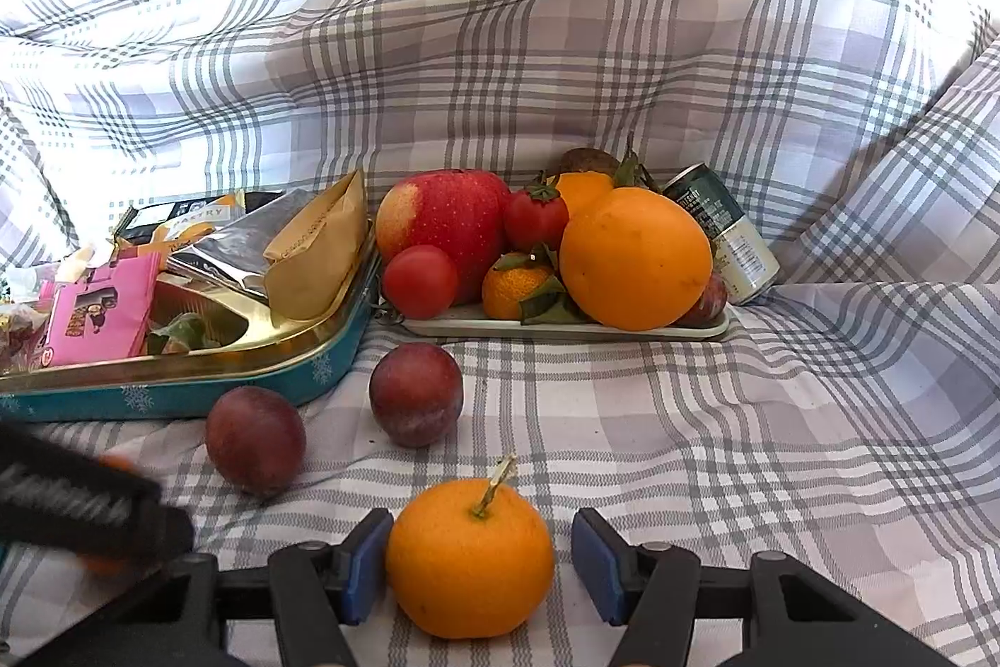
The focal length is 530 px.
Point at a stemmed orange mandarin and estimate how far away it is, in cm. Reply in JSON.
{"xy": [470, 561], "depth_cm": 10.9}
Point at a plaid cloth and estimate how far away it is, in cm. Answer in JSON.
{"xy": [719, 445], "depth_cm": 19.3}
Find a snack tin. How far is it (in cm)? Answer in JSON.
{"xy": [189, 387], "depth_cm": 18.9}
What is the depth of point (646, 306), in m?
0.22
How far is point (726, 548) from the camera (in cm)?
15.4
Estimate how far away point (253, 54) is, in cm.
24.5
